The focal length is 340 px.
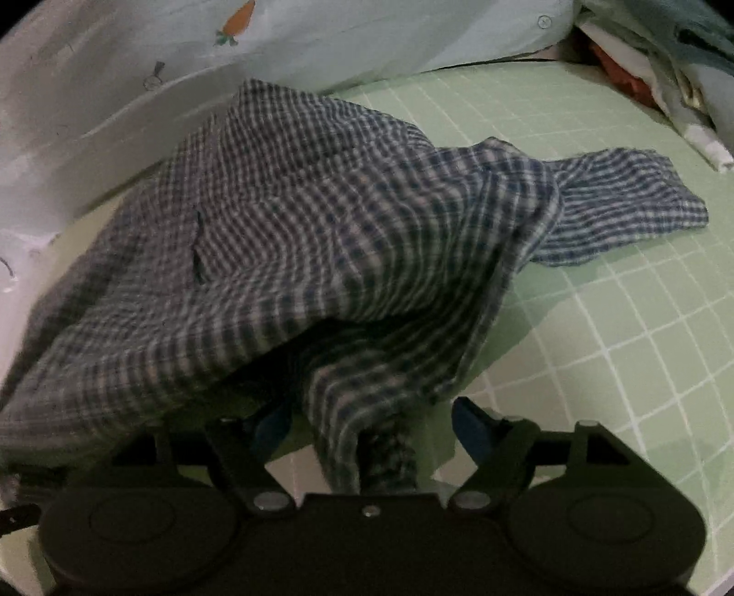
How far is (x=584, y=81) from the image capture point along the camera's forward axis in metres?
0.35

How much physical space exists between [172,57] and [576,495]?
49.1cm

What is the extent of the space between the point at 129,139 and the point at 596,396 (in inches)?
23.21

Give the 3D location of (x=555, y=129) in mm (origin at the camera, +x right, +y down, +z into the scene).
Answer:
(188, -197, 284)

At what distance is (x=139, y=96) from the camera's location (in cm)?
29.7

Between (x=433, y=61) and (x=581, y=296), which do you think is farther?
(x=433, y=61)

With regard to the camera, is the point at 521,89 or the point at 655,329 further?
the point at 521,89

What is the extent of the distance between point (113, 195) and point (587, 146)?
682 mm

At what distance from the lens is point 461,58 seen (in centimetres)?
38.3

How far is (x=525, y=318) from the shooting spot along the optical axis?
184 millimetres

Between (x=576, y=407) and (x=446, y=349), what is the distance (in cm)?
7.8

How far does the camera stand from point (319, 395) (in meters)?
0.13

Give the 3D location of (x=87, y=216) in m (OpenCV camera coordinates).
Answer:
(-0.528, -0.187, 0.449)

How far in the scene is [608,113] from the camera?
29.5cm

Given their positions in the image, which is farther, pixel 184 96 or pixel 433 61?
pixel 433 61

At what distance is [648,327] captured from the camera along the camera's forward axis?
0.16 m

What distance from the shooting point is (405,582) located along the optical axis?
38 mm

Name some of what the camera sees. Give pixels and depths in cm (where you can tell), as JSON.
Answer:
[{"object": "mat", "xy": [642, 344], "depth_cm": 15.9}, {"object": "shirt", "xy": [321, 229]}]
